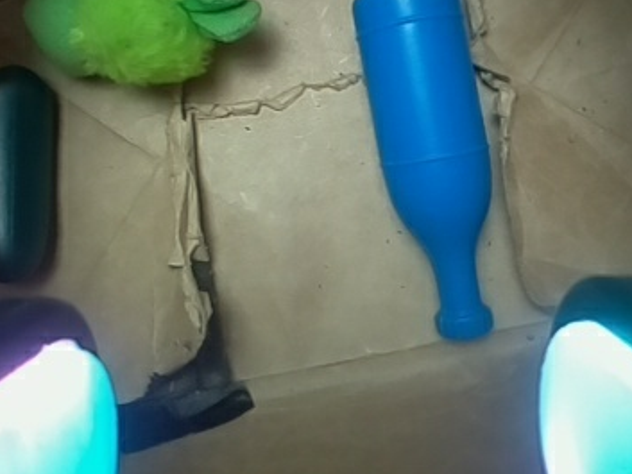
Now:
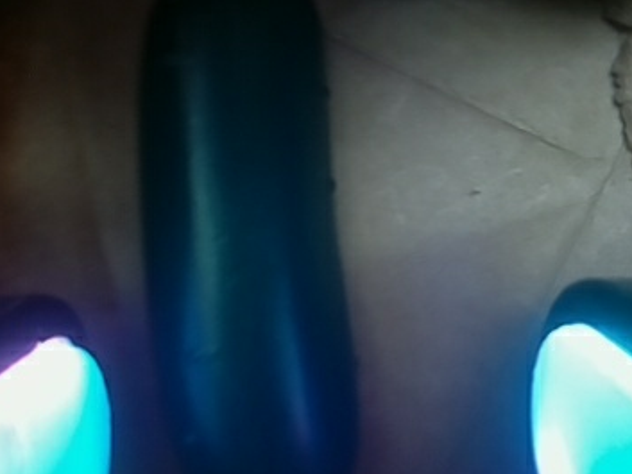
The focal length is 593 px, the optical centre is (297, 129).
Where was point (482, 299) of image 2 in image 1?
[107, 212]
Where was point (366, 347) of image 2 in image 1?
[62, 229]
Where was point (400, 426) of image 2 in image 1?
[72, 263]
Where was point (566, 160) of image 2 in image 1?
[146, 157]
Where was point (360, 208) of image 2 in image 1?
[65, 172]
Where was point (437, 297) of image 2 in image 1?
[91, 210]
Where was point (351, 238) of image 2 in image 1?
[61, 184]
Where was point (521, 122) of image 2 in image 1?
[131, 140]
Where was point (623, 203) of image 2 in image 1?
[166, 176]
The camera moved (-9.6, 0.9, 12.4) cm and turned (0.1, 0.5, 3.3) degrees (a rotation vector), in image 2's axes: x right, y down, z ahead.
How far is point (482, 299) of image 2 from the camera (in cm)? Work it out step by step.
Same point in image 1: (107, 212)
Lens distortion: small
Without the rotation = (107, 212) rotated by (-0.1, -0.5, -3.3) degrees = (106, 224)
Disparity in x = 106 − 482 = -376 px
Pixels from centre = 106 − 297 = -191 px
Depth = (focal length × move right − pixels from centre × move ahead) / disparity = (593 × (-9.6) − (-191) × 12.4) / (-376) = (-5692.8 − (-2368.4)) / (-376) = -3324.4 / (-376) = 8.8 cm
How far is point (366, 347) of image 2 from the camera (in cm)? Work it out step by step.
Same point in image 1: (62, 229)
Lens distortion: small
Without the rotation = (62, 229) rotated by (-0.1, -0.5, -3.3) degrees = (62, 244)
Disparity in x = 62 − 366 = -304 px
Pixels from centre = 62 − 297 = -235 px
Depth = (focal length × move right − pixels from centre × move ahead) / disparity = (593 × (-9.6) − (-235) × 12.4) / (-304) = (-5692.8 − (-2914)) / (-304) = -2778.8 / (-304) = 9.1 cm
